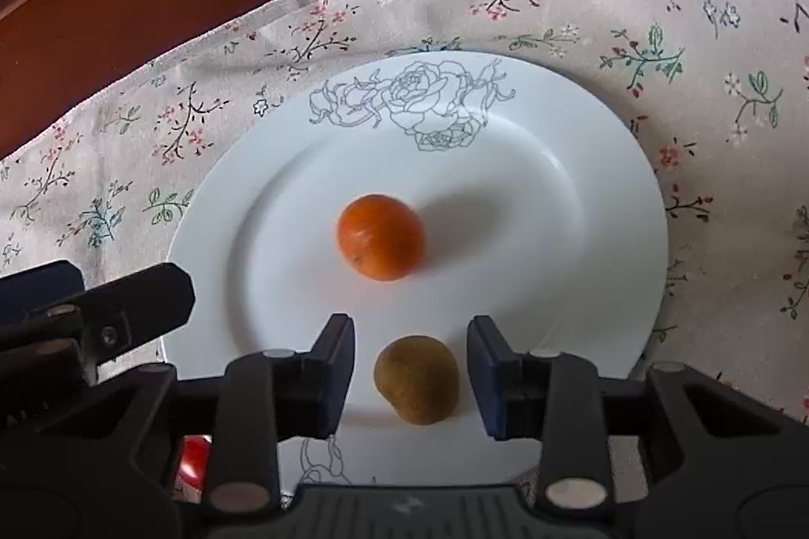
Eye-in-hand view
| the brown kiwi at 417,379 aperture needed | 2.5 cm |
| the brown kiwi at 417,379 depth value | 16.5 cm |
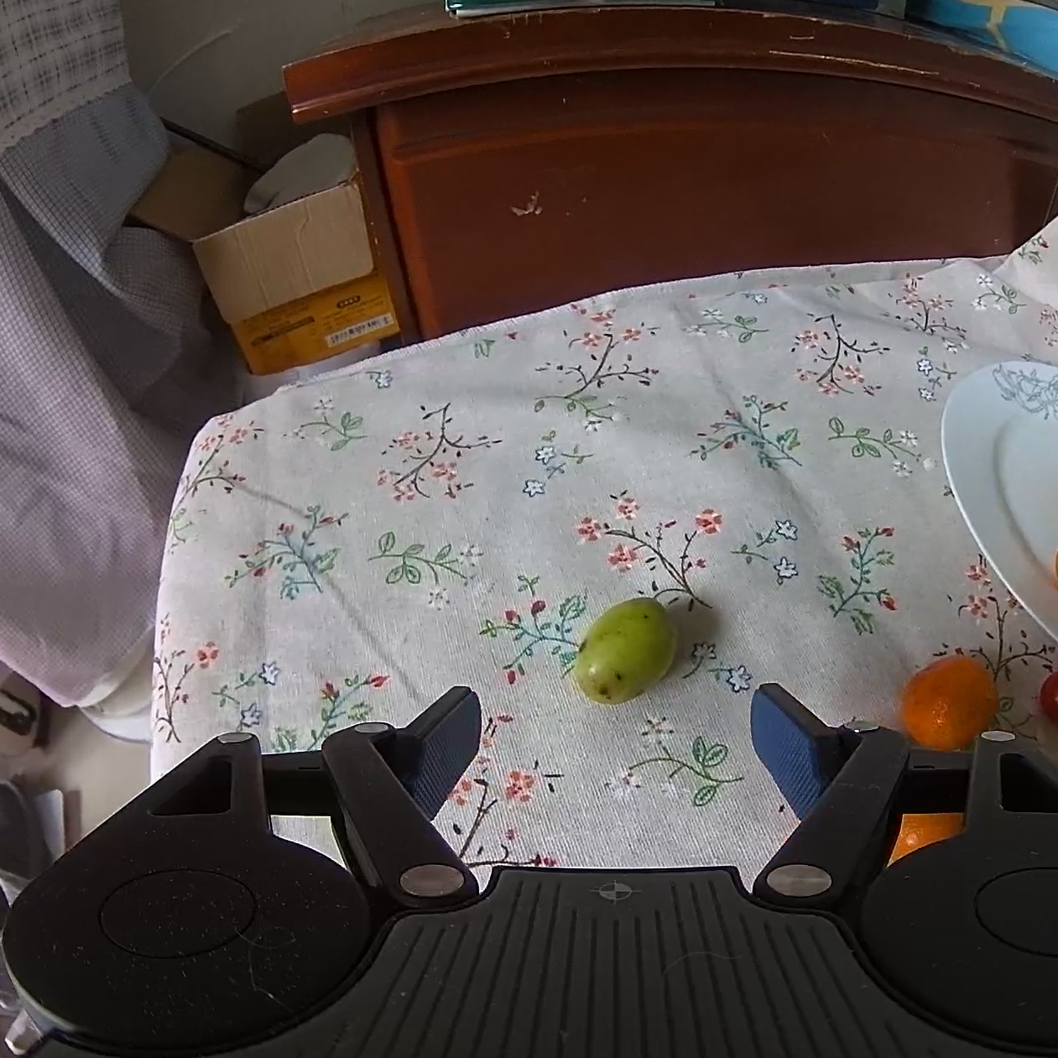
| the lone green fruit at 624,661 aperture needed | 3.6 cm |
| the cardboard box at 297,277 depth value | 35.8 cm |
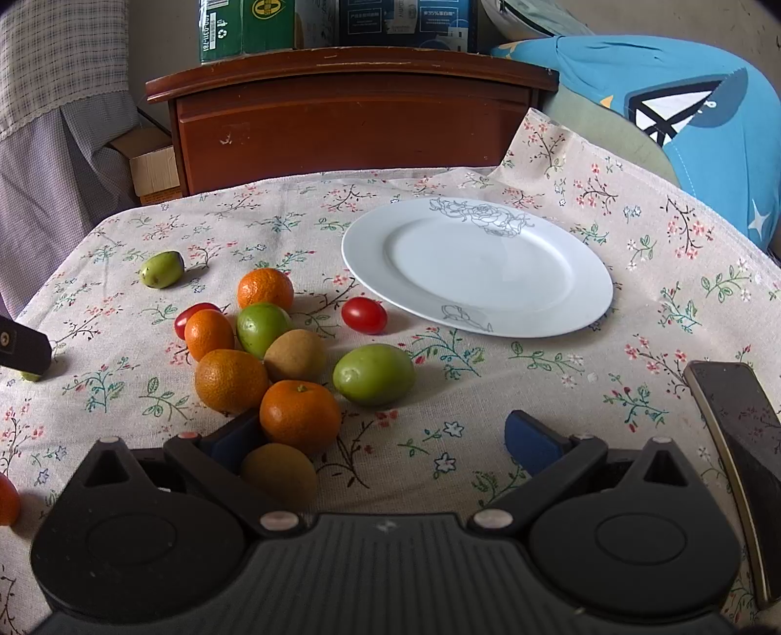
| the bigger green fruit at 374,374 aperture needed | 3.6 cm |
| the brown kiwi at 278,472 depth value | 10.0 cm |
